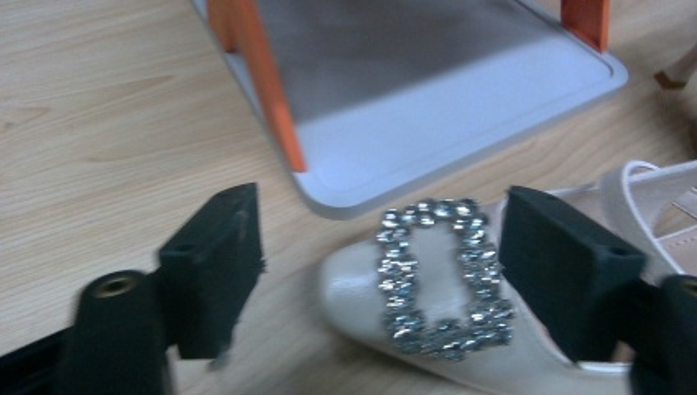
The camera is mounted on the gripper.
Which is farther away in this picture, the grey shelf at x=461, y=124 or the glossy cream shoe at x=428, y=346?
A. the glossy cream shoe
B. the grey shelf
B
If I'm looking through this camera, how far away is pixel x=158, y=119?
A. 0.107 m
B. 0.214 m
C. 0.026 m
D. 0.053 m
B
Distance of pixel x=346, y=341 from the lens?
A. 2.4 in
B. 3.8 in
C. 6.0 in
C
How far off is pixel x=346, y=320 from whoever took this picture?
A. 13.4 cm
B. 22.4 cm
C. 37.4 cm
A
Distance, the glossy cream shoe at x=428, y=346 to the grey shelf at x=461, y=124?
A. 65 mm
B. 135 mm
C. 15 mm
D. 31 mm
B
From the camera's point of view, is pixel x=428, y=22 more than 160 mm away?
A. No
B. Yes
B
